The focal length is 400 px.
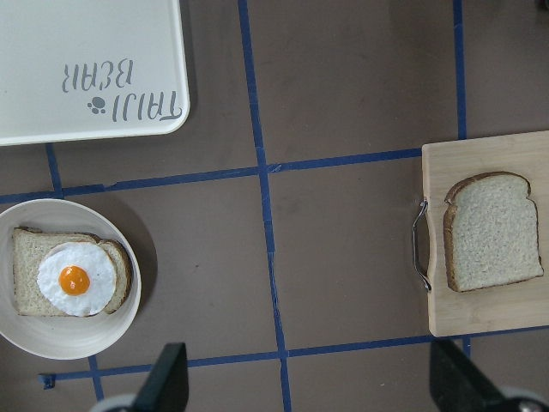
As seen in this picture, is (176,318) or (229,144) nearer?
(229,144)

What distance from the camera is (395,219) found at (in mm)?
483

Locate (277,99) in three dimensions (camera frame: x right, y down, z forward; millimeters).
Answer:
(-2, -119, 455)

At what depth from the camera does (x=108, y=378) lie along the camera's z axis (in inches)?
20.37

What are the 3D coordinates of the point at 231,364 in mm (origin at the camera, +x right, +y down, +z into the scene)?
(-63, 209, 513)

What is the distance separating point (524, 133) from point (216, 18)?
0.374 metres

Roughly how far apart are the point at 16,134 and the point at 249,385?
0.420m

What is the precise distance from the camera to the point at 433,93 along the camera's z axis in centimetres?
45.6

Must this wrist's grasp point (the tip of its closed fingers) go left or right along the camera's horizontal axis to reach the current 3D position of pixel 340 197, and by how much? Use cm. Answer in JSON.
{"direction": "right", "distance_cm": 6.2}

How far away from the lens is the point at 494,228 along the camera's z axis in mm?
460

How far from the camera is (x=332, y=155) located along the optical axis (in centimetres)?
46.7

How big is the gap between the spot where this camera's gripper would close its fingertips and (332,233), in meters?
0.329

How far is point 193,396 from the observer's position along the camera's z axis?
1.711ft

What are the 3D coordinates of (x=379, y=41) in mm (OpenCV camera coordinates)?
(112, -182, 445)

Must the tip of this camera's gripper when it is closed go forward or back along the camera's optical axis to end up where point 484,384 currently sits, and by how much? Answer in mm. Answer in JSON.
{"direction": "back", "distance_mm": 47}

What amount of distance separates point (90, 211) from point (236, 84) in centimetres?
22.0

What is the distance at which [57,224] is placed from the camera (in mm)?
477

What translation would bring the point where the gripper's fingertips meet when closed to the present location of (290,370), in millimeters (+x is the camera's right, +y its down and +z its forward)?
(3, 157, 356)

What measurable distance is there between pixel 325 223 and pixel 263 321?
14.8 cm

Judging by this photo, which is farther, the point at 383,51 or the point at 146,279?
the point at 146,279

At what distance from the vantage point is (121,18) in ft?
1.434

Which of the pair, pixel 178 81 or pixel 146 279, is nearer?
pixel 178 81

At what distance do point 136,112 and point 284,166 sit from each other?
0.594 ft

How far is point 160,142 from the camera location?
0.463m

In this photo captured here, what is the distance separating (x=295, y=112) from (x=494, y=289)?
326 mm
